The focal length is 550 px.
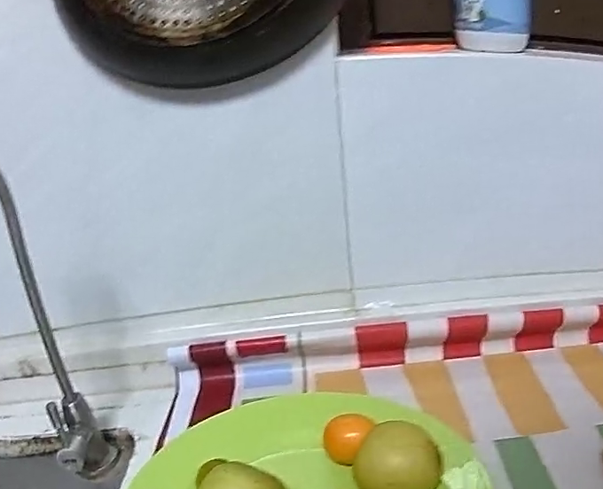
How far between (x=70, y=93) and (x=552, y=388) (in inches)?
17.28

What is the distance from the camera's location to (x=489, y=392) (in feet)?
1.249

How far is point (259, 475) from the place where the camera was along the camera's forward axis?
10.47 inches

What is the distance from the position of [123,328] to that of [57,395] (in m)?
0.095

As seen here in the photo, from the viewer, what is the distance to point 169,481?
0.309 meters

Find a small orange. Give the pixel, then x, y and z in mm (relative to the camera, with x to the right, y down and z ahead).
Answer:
[348, 439], at (26, 116, 309)

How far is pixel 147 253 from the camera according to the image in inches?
17.07

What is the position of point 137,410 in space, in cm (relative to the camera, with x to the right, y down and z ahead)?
(-13.9, 13.1, 42.4)

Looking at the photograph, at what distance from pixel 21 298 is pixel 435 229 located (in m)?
0.364

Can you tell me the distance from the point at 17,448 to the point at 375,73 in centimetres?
42.1

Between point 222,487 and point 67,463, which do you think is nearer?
point 222,487

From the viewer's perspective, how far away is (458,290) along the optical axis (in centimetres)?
43.9

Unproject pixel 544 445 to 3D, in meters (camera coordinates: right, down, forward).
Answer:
(0.160, 0.130, 0.315)

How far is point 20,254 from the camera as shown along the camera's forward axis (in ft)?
1.079

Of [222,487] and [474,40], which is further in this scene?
[474,40]

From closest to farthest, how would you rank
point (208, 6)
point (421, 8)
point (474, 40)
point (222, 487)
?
point (222, 487) < point (208, 6) < point (474, 40) < point (421, 8)

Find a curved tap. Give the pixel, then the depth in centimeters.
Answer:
[27, 275], 33.4 centimeters

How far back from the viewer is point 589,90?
1.246 feet

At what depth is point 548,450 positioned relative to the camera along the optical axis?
310 mm
